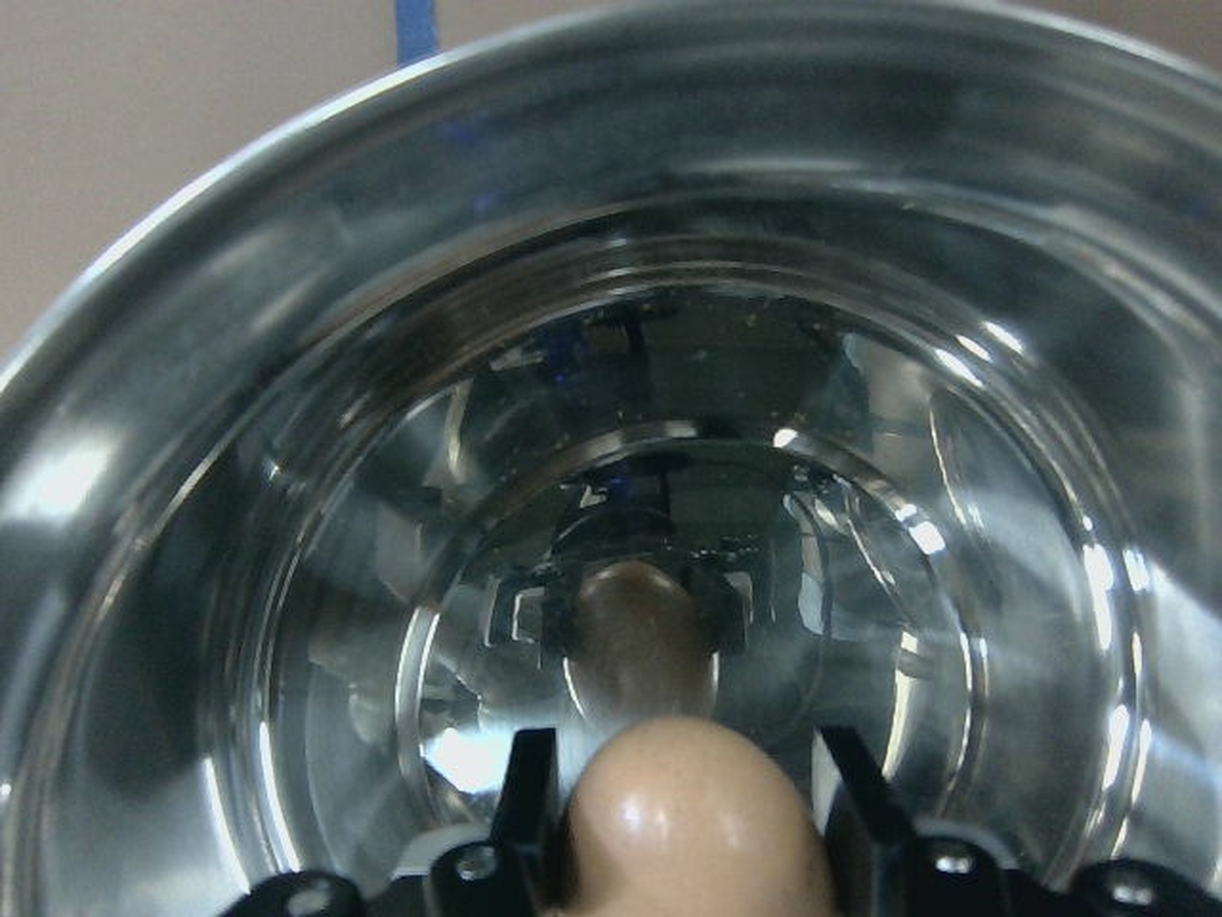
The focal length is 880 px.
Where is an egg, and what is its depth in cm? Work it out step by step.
Pixel: (684, 822)
Endpoints: (566, 816), (808, 816)
Span in pixels = 808 - 566 = 242 px
True span ≈ 3.6 cm
Depth = focal length × true span / span in pixels = 880 × 3.6 / 242 = 13.1 cm
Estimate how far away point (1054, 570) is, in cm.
16.9
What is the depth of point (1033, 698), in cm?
17.3
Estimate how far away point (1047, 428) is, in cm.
15.9
